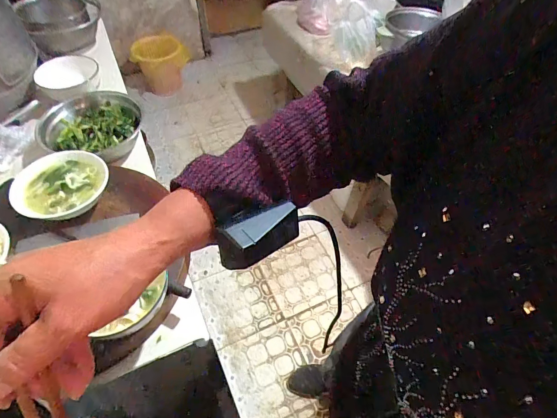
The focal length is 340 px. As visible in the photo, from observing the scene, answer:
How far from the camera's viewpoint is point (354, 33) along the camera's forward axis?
1198 millimetres

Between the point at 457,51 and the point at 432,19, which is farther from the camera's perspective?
the point at 432,19

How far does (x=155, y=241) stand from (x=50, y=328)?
76 mm

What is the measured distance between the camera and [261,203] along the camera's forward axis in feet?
0.88

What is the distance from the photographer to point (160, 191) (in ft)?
2.06

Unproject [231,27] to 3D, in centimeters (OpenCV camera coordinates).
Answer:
(-33.5, -129.1, 242.0)

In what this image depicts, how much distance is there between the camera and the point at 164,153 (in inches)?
69.55

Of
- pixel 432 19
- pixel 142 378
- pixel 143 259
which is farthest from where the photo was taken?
pixel 432 19

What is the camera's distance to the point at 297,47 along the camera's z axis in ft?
4.35

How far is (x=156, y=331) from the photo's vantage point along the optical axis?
0.52 meters

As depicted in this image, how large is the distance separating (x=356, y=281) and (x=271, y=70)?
1701 millimetres

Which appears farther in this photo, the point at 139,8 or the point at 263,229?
the point at 139,8

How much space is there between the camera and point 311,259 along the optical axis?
1.45 m

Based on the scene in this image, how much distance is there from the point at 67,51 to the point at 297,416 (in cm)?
132.0

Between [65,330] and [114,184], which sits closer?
[65,330]

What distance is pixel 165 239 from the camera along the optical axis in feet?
0.78

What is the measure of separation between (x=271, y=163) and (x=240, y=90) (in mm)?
1822

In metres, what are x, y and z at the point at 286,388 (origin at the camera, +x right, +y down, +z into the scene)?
(0.028, 0.621, 1.176)

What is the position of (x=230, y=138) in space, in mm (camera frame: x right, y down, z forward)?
(-283, -412, 1987)

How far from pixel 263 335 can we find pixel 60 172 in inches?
36.86

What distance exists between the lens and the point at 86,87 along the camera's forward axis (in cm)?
82.8

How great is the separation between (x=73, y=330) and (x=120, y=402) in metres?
0.28

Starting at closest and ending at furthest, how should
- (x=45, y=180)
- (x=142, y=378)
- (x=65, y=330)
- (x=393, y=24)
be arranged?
1. (x=65, y=330)
2. (x=142, y=378)
3. (x=45, y=180)
4. (x=393, y=24)
